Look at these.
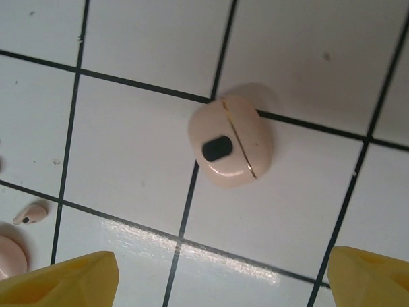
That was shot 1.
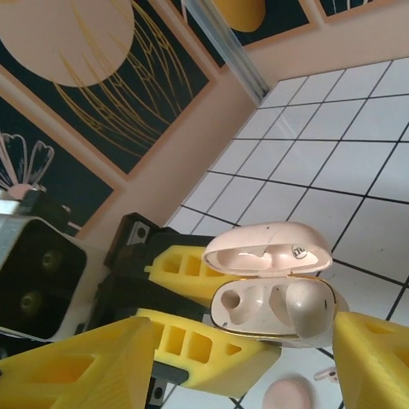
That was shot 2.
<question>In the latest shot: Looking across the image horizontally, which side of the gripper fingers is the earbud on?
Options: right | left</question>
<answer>right</answer>
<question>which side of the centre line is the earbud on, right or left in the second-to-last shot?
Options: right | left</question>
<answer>left</answer>
